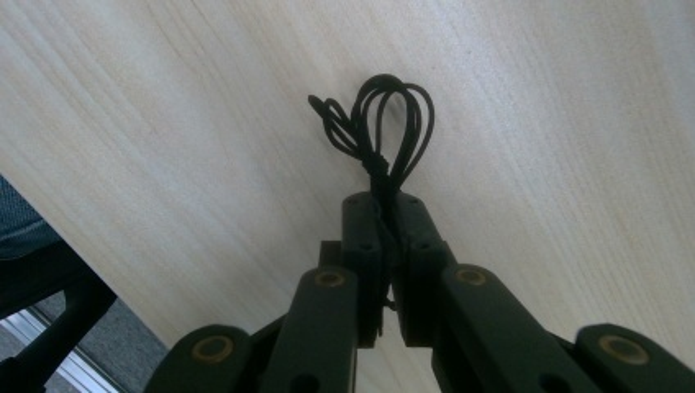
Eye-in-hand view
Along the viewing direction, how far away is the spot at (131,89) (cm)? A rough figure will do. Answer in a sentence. The range from the camera to the spot at (131,89) is 11 cm.
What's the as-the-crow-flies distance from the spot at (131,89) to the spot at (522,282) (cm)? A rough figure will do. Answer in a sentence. As the crow flies, the spot at (131,89) to the spot at (522,282) is 15 cm.
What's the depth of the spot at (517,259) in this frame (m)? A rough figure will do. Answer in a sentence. Along the camera's viewing axis, the spot at (517,259) is 0.13 m out.
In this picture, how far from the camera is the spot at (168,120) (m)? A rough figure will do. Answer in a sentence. Along the camera's viewing axis, the spot at (168,120) is 0.11 m out.
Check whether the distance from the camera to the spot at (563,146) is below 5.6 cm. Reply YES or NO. NO
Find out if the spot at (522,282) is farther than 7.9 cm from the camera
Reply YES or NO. YES
